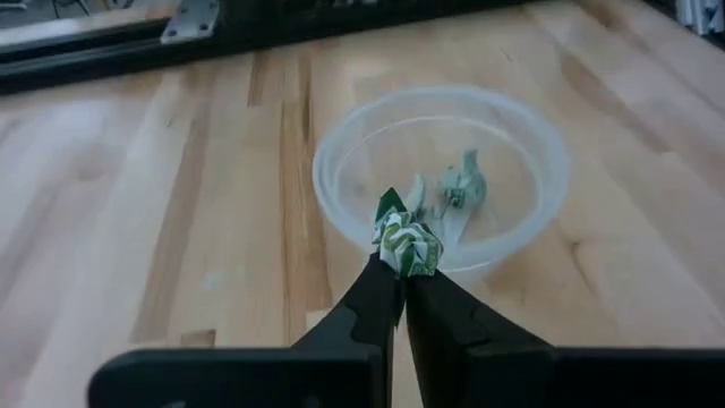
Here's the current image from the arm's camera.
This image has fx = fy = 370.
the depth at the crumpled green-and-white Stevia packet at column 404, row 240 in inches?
About 3.8 inches.
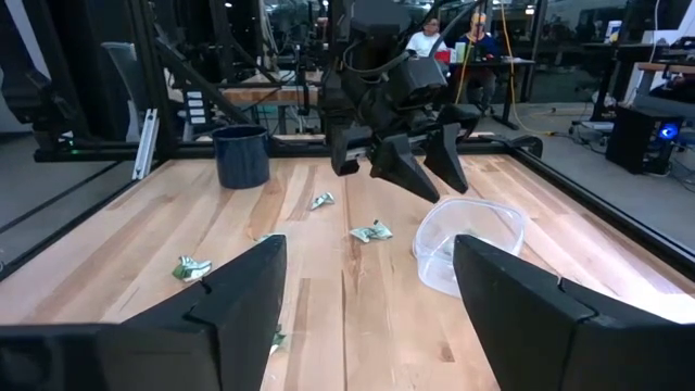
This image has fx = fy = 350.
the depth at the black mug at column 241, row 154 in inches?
About 22.9 inches.
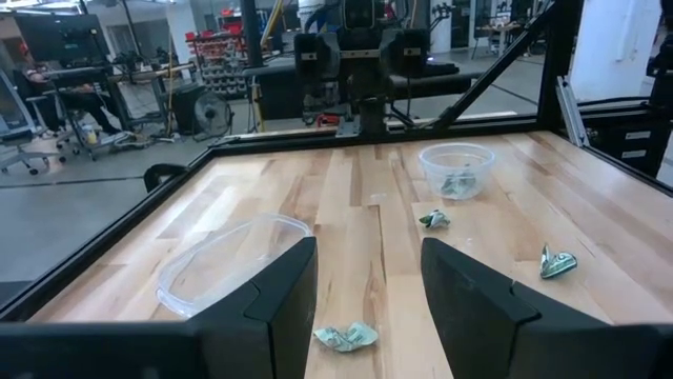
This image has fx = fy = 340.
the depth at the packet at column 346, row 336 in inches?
About 10.9 inches.
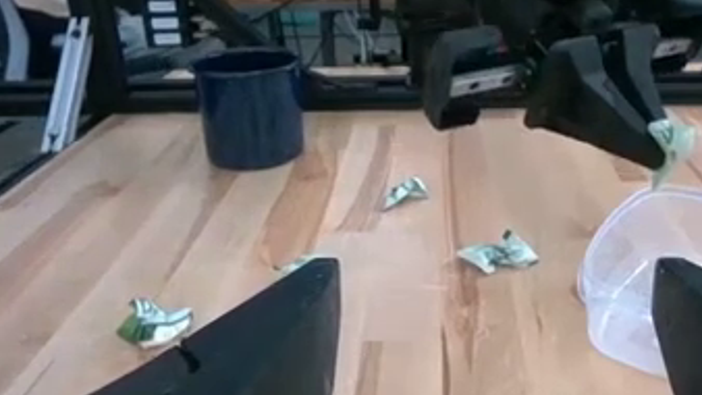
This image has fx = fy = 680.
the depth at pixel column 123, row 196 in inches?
About 23.1 inches.
